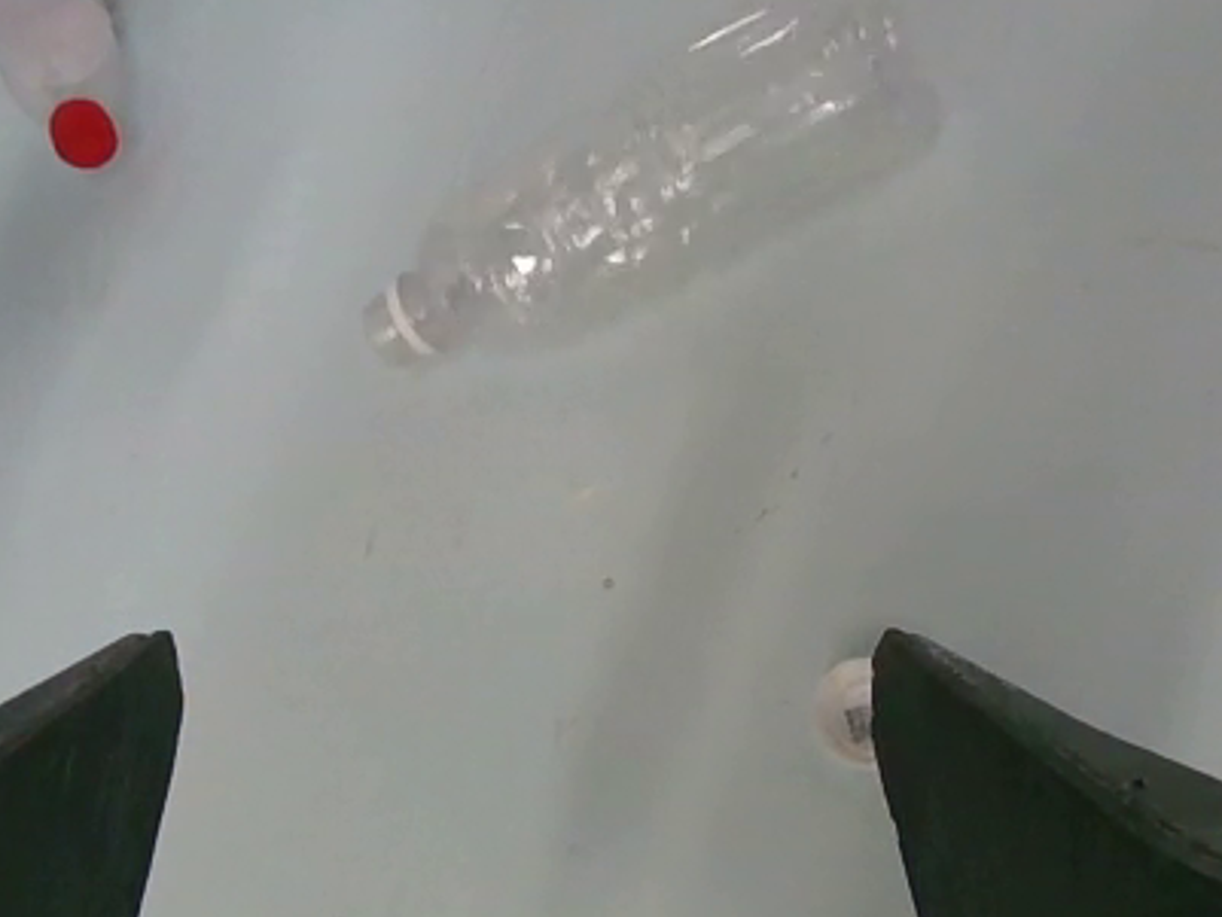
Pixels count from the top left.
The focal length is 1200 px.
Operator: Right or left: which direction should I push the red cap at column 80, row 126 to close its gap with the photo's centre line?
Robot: right
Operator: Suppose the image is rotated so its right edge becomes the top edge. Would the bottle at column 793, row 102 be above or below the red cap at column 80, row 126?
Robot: above
